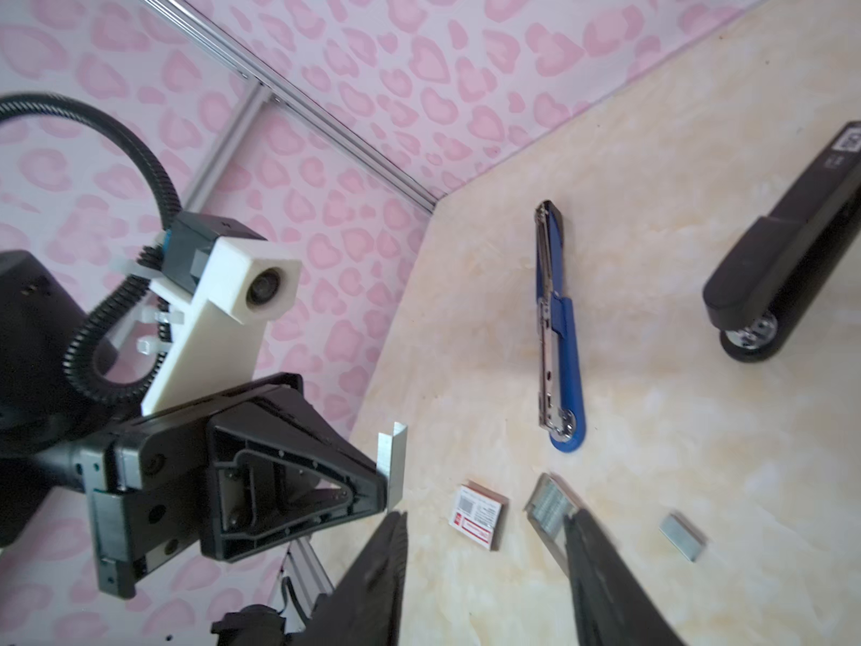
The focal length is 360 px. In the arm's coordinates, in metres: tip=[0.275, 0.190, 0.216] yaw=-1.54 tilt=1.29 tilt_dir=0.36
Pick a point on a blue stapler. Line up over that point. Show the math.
Blue stapler: at (563, 420)
Where the gripper would land: (754, 582)
Error right in the image ~ -0.100 m
Error up in the image ~ 0.122 m
Image right, in the arm's axes = (cos(yaw), sin(yaw)) = (cos(-1.54), sin(-1.54)) = (0.031, -1.000)
Image up, in the arm's axes = (-sin(yaw), cos(yaw)) = (1.000, 0.031)
Move = error right * image right + error up * image up = -0.100 * (0.031, -1.000) + 0.122 * (1.000, 0.031) = (0.119, 0.104) m
Target = tip + move = (0.275, 0.190) + (0.119, 0.104) = (0.394, 0.294) m
Length of the move = sqrt(0.119**2 + 0.104**2) = 0.158 m
Lined up to begin with (within 0.02 m)? 0.158 >= 0.02, so no
